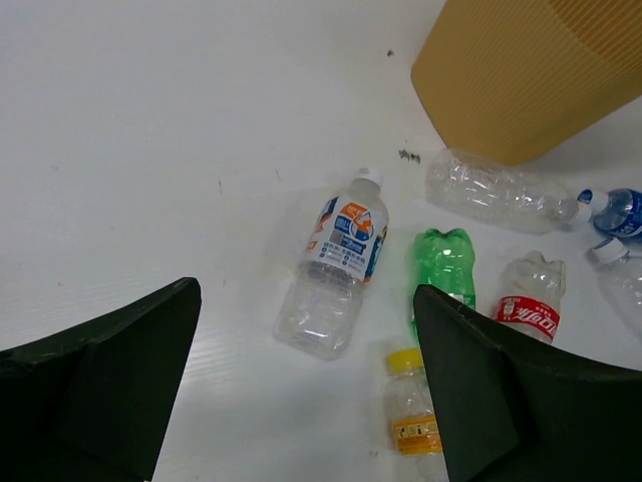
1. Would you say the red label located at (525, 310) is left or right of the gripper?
Right.
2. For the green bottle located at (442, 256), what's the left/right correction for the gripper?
12.4 cm to the right.
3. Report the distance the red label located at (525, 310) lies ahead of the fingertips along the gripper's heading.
12.0 cm.
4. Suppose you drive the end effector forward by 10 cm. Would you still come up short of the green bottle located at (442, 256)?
Yep.
